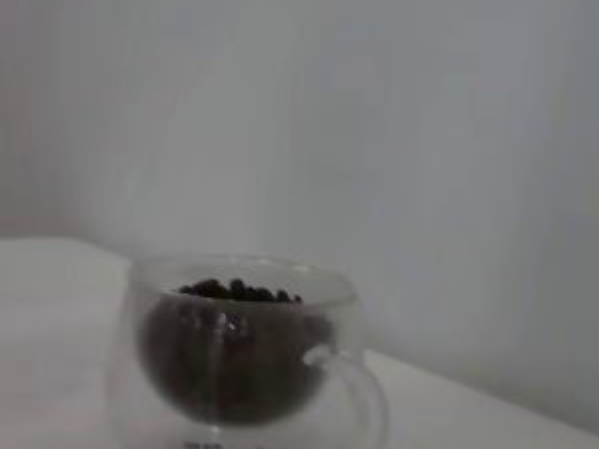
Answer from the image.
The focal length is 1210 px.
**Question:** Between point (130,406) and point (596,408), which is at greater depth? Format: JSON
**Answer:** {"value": "point (596,408)"}

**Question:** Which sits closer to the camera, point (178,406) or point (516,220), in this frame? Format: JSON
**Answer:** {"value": "point (178,406)"}

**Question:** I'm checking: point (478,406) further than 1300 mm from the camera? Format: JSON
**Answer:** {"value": false}

